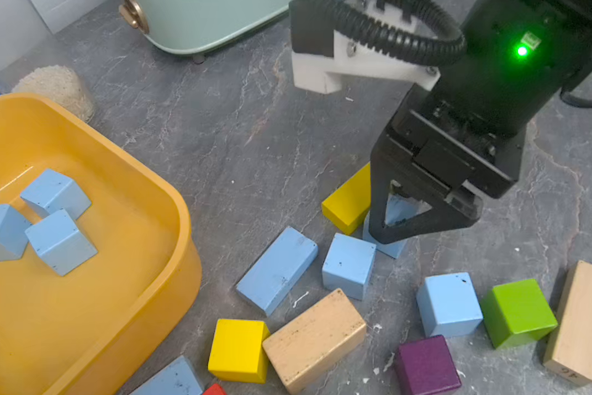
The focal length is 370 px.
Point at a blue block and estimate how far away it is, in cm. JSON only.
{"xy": [288, 257], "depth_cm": 27.1}
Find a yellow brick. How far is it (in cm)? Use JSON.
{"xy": [237, 356], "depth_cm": 22.2}
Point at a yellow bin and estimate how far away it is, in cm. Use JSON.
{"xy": [5, 346], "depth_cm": 25.9}
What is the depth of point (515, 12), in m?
0.157
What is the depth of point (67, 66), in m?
0.351
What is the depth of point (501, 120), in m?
0.183
